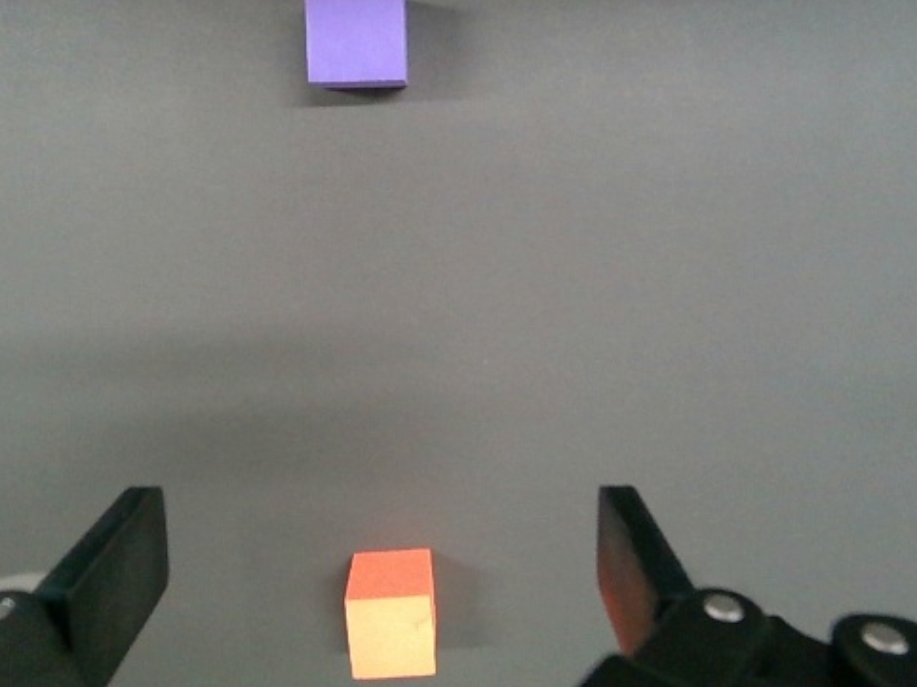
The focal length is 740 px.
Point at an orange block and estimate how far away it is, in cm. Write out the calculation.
Position in the image: (390, 615)
Endpoints: (345, 614), (436, 614)
Apparent span = 436 - 345 = 91 px
Real span: about 6.4 cm
Depth = focal length * real span / apparent span = 740 * 6.4 / 91 = 52.0 cm
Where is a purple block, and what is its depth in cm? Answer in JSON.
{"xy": [356, 35], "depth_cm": 45.5}
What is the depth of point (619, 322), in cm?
54.3
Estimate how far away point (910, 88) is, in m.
0.515
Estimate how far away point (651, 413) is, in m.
0.553
